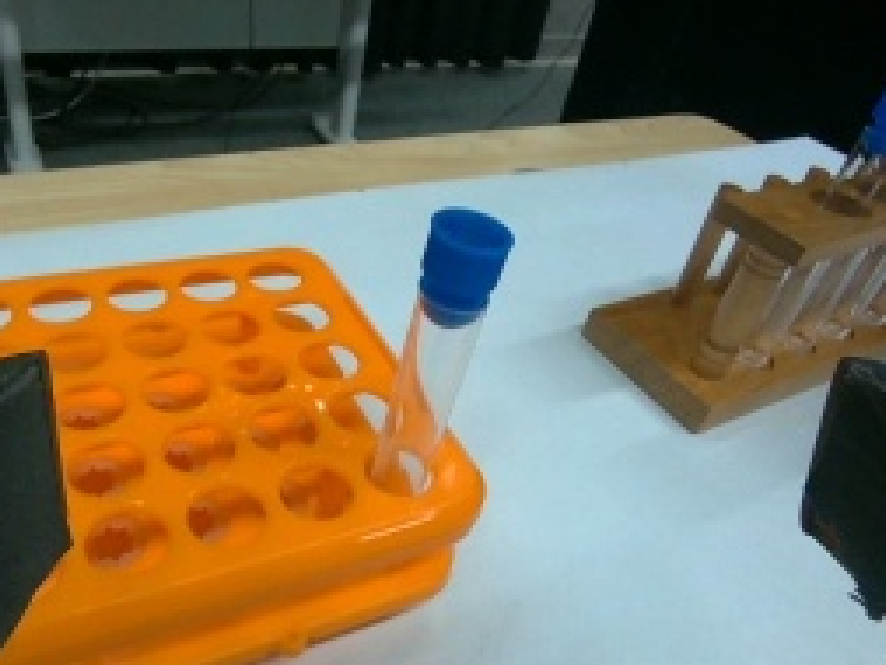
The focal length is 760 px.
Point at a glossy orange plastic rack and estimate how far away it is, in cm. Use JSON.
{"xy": [243, 554], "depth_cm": 16.7}
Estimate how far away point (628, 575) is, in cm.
23.8
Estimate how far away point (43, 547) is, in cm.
8.1
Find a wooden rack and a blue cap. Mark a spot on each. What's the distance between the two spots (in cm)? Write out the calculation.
Wooden rack: pixel (677, 334), depth ≈ 32.1 cm
Blue cap: pixel (467, 253), depth ≈ 14.3 cm
Offset across the image ≈ 11.4 cm
Depth offset = 32.1 - 14.3 = 17.8 cm
Distance = √(offset across the image² + depth offset²) = √(11.4² + 17.8²) = 21.1 cm
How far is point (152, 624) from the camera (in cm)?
16.1
